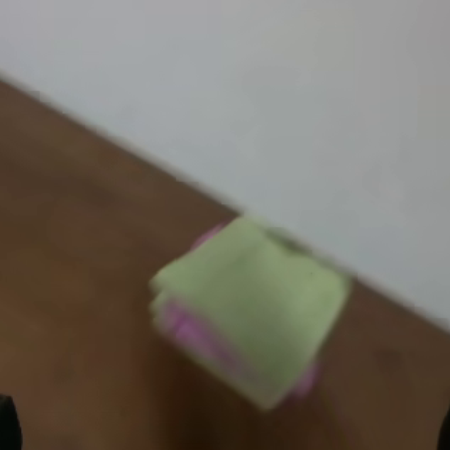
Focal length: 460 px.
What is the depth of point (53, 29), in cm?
57.3
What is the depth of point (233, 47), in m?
0.516
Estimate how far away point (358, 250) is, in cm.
60.9
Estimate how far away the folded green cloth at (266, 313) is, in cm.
45.2
